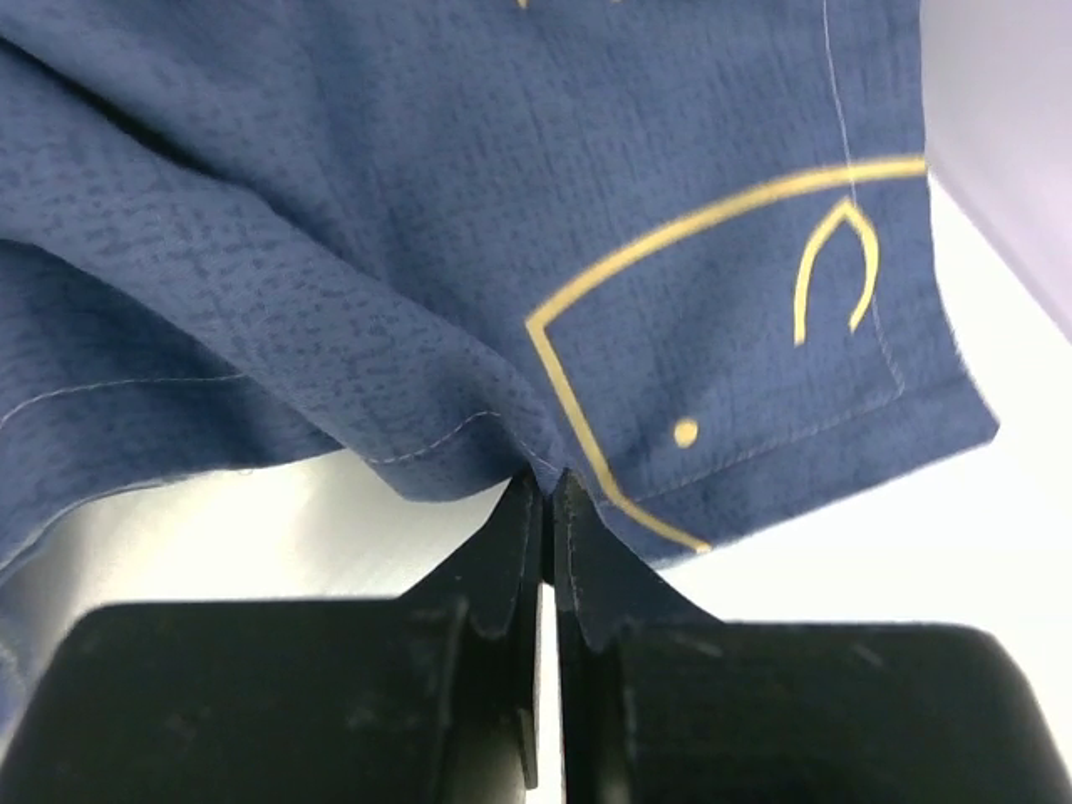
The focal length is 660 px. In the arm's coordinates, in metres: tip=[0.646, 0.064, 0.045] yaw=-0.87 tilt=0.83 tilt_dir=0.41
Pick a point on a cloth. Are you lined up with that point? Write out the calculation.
Cloth: pixel (459, 242)
Going straight down, the gripper lands at: (542, 482)
Error right in the image ~ -0.019 m
Error up in the image ~ 0.055 m
Image right, in the arm's axes = (cos(yaw), sin(yaw)) = (cos(-0.87), sin(-0.87)) = (0.645, -0.764)
Image up, in the arm's axes = (-sin(yaw), cos(yaw)) = (0.764, 0.645)
Move = error right * image right + error up * image up = -0.019 * (0.645, -0.764) + 0.055 * (0.764, 0.645) = (0.030, 0.050) m
New position = tip + move = (0.646, 0.064) + (0.030, 0.050) = (0.676, 0.114) m
Distance to move = sqrt(0.030**2 + 0.050**2) = 0.058 m
Lined up (within 0.02 m)? 0.058 >= 0.02, so no
